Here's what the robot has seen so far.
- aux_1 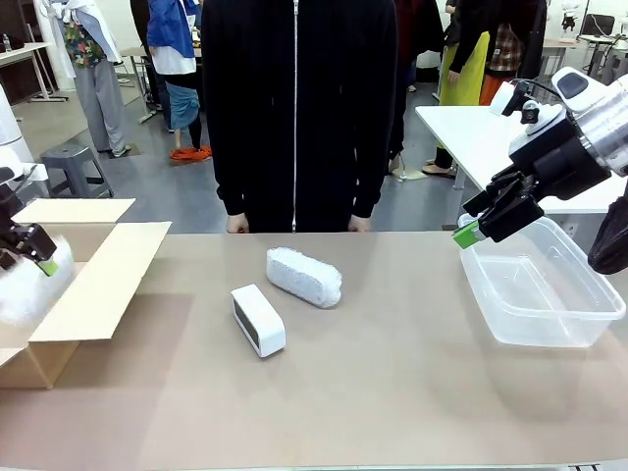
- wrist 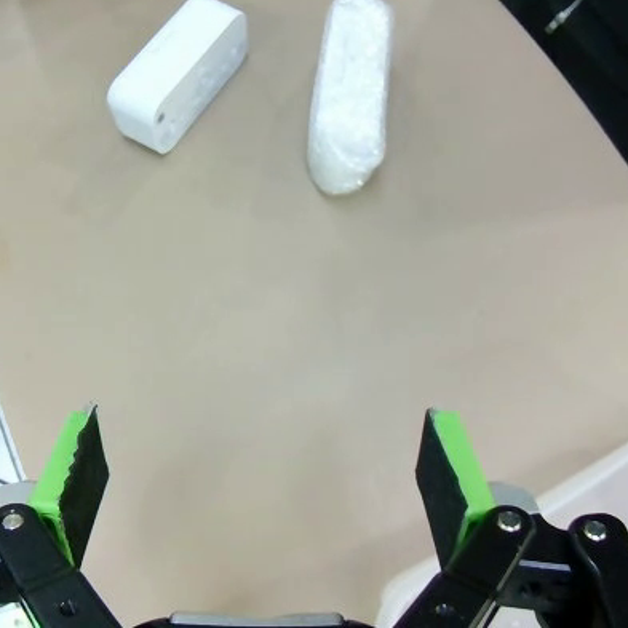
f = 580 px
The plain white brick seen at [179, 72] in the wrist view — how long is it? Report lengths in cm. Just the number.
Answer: 14.3
